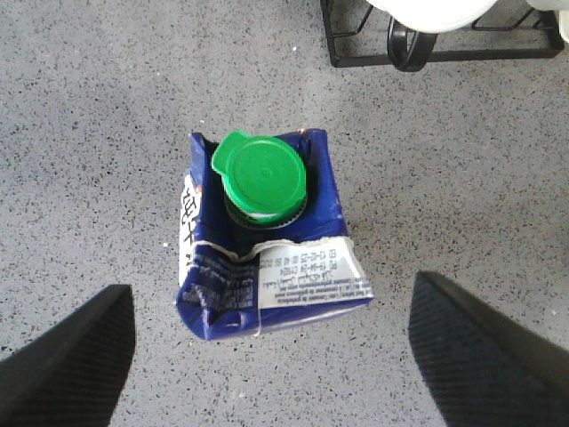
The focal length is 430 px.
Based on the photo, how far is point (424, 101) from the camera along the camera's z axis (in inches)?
15.98

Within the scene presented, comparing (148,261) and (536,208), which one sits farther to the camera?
(536,208)

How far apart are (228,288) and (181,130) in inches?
9.60

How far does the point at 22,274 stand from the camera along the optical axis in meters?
0.32

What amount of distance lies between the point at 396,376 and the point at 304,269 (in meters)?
0.23

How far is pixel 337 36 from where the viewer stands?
1.316 feet

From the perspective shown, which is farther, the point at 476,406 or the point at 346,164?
the point at 346,164

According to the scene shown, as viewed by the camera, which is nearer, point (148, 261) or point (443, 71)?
point (148, 261)

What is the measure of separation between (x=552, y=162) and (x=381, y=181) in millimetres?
165

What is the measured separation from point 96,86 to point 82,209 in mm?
105

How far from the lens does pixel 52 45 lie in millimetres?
371

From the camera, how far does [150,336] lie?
1.052 ft

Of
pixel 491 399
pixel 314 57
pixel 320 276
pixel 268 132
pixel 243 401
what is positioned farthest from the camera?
pixel 314 57

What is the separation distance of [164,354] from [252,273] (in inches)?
8.02

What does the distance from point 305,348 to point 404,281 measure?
98 mm

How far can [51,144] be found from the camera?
1.144 ft

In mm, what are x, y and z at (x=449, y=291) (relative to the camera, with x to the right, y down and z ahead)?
(35, 21, 93)

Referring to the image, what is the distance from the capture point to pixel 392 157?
15.23 inches

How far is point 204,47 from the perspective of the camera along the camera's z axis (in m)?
0.39

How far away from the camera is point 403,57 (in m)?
0.33

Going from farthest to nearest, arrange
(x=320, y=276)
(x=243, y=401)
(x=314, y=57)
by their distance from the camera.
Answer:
(x=314, y=57) → (x=243, y=401) → (x=320, y=276)

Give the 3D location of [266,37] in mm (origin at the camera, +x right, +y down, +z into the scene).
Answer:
(-17, -143, 402)

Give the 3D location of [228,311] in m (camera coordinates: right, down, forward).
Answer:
(-0.018, 0.038, 0.142)
